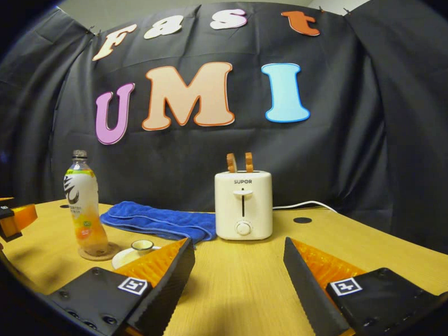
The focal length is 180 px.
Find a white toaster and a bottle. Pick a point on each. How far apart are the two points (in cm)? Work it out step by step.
White toaster: at (244, 188), depth ≈ 39.0 cm
Bottle: at (85, 177), depth ≈ 23.9 cm
Difference across the image ≈ 29.0 cm
Depth difference = 39.0 − 23.9 = 15.1 cm
Straight-line distance = √(difference across the image² + depth difference²) = √(29.0² + 15.1²) = 32.7 cm
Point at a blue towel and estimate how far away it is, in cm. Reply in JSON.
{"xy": [168, 224], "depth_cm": 41.8}
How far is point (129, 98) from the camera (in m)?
0.732
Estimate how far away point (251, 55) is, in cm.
73.3
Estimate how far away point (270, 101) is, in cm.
73.2
